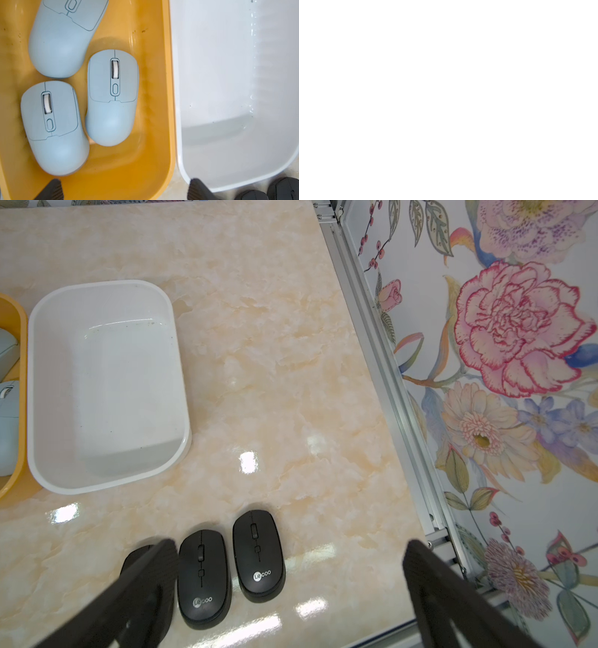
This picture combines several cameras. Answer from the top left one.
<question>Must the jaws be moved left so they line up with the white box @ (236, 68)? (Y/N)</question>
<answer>N</answer>
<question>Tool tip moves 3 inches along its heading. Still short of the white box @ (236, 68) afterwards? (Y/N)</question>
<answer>Y</answer>
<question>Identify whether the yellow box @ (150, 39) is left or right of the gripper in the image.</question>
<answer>right</answer>
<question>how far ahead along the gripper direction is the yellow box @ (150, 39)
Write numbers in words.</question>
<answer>five inches</answer>
